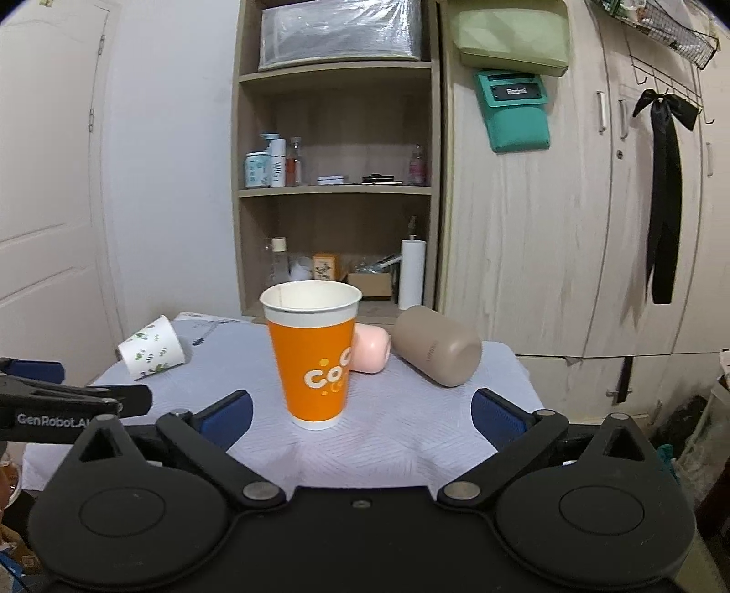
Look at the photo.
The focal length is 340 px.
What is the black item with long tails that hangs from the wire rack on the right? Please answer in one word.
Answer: Bow
Which would the camera see as farther away: the point at <555, 137> or the point at <486, 401>? Return JSON.
Answer: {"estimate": "point at <555, 137>"}
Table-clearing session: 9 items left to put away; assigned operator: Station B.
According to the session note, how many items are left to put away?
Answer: 9 items
How far is the orange cup located at <312, 353> from the point at <324, 210> in mm? Return JSON.
Answer: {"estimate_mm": 811}
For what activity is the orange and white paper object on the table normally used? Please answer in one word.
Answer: Drinking
The point at <249, 349> nearer to the lens than the point at <324, 210>? Return JSON.
Answer: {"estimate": true}
Give me the range from the camera to the orange cup located at <312, 353>. (in mm) Return JSON.
Answer: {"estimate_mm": 289}
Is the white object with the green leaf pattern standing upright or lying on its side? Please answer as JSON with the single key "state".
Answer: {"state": "lying on its side"}
